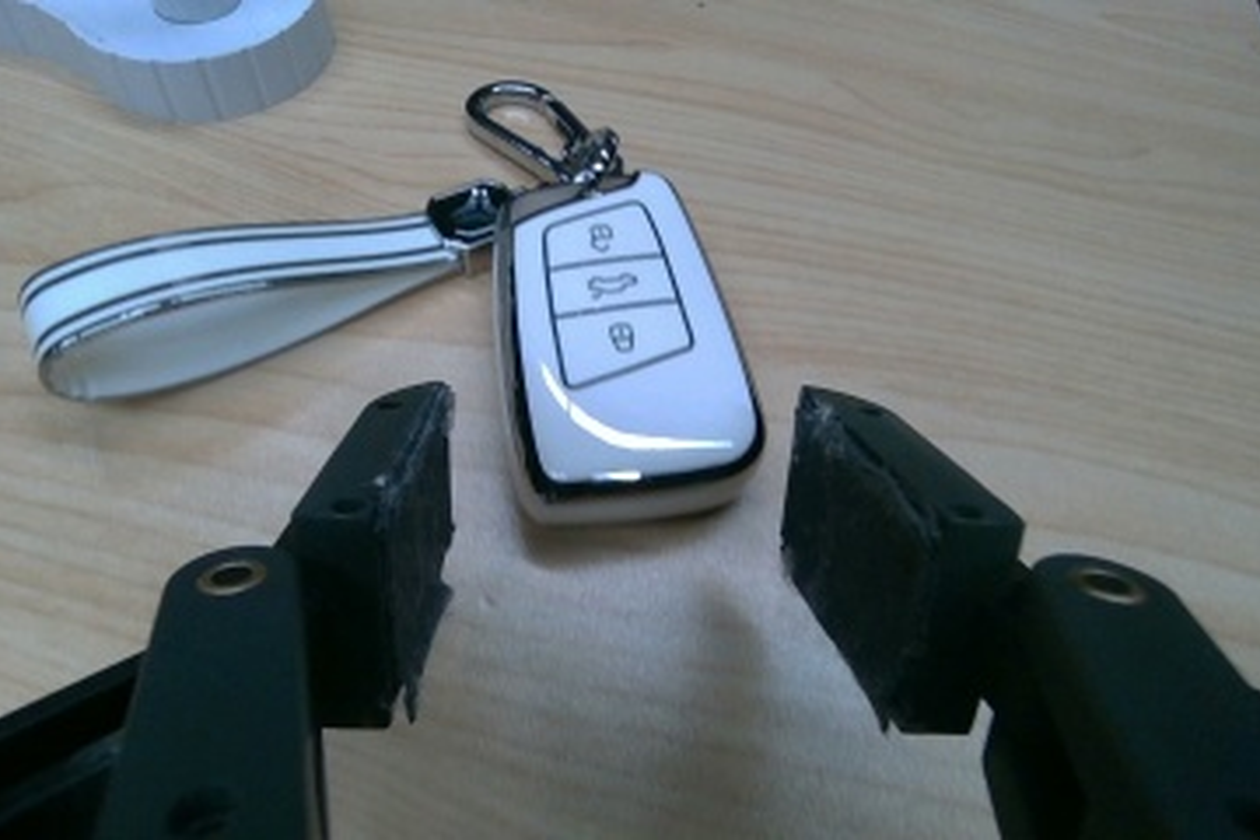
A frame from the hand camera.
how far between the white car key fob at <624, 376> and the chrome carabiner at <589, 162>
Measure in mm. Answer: about 63 millimetres
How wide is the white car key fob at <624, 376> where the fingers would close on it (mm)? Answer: about 37 millimetres
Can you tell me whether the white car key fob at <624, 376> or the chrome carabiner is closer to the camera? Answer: the white car key fob
